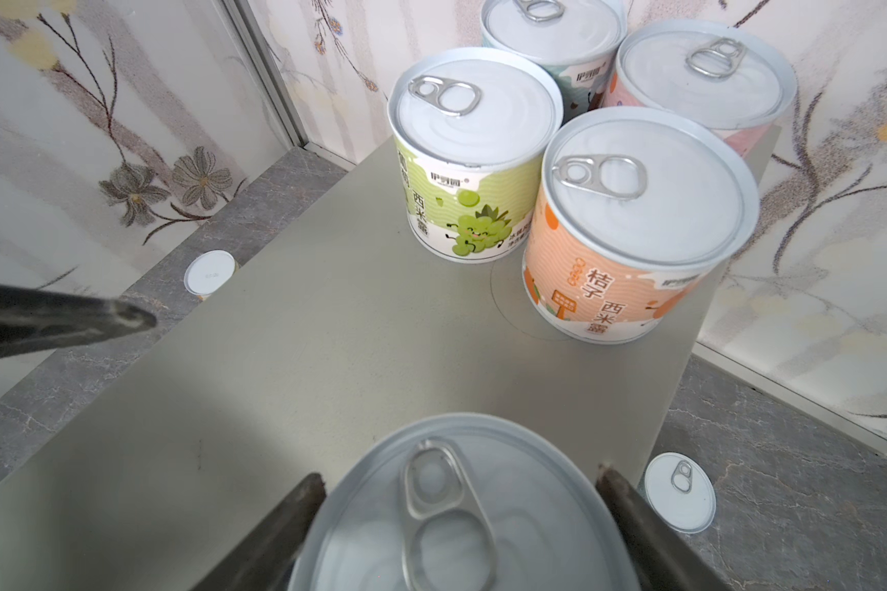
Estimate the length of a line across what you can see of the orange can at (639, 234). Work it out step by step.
Physical span ~ 7.3 cm
Edge pixels: (552, 141), (691, 290)
Span in pixels = sqrt((691 - 552)**2 + (290 - 141)**2) = 204 px
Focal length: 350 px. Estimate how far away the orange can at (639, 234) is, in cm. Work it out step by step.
Depth = focal length * physical span / span in pixels = 350 * 7.3 / 204 = 12.5 cm
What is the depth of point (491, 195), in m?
0.146
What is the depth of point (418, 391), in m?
0.156
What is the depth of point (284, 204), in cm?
67.1
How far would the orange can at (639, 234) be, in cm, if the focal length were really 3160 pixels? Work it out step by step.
Depth = focal length * physical span / span in pixels = 3160 * 7.3 / 204 = 113.1 cm
